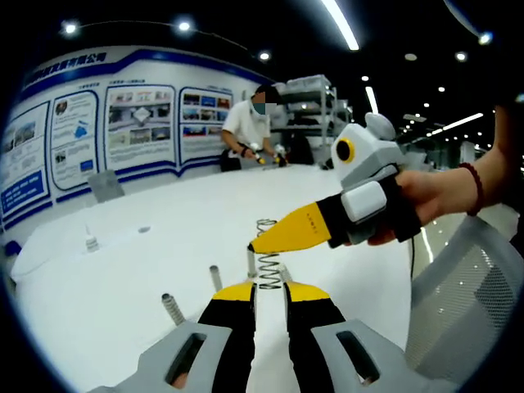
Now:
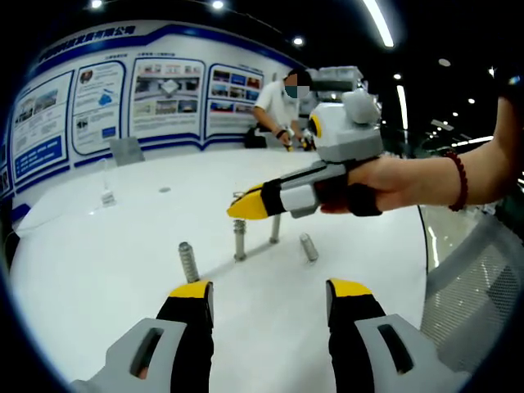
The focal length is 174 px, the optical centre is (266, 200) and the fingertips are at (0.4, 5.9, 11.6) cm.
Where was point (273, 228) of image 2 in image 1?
[249, 264]
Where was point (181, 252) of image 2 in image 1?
[164, 303]
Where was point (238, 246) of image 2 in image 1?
[216, 288]
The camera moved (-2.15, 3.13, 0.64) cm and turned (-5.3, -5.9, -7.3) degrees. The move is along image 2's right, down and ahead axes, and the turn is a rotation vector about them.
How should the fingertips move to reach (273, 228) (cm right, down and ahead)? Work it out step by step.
In image 1: (249, 264)
Lens distortion: too large to triangulate
Estimated depth ≈ 26.3 cm
Right of the camera = (x - centre x) · depth / focal length = (273 - 266) · 26.3 / 174 = 1.1 cm
Down from the camera = (y - centre y) · depth / focal length = (228 - 200) · 26.3 / 174 = 4.2 cm
Offset = (right, down, depth) - fingertips = (1.1, 4.2, 26.3) - (0.4, 5.9, 11.6) = (0.7, -1.7, 14.7) cm
Between the fingers? no
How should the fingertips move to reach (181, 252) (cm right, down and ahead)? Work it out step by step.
In image 1: (164, 303)
Lens distortion: too large to triangulate
Estimated depth ≈ 15.5 cm
Right of the camera ≈ -8.6 cm
Down from the camera ≈ 5.2 cm
Offset = (right, down, depth) - fingertips = (-8.6, 5.2, 15.5) - (0.4, 5.9, 11.6) = (-9.0, -0.7, 3.9) cm
Between the fingers? no
